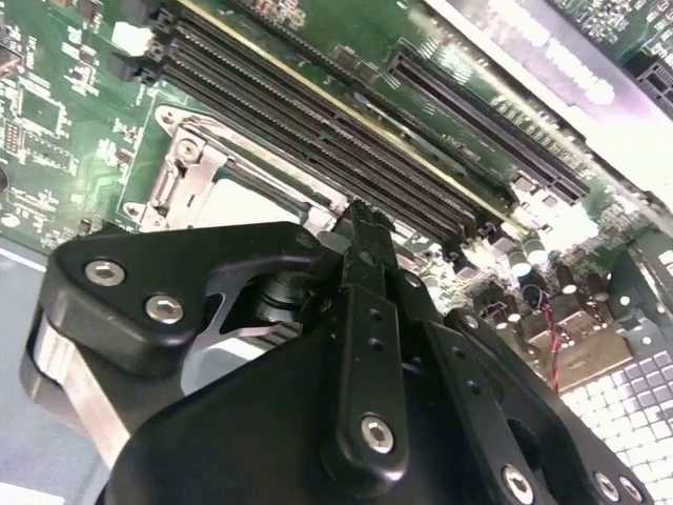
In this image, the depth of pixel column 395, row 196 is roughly 0.174 metres.
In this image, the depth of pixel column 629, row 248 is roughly 0.179 metres.
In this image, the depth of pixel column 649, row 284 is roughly 0.172 metres.
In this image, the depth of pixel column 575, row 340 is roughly 0.200 metres.
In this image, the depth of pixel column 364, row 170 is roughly 0.165 metres.
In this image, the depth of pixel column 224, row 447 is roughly 0.057 metres.
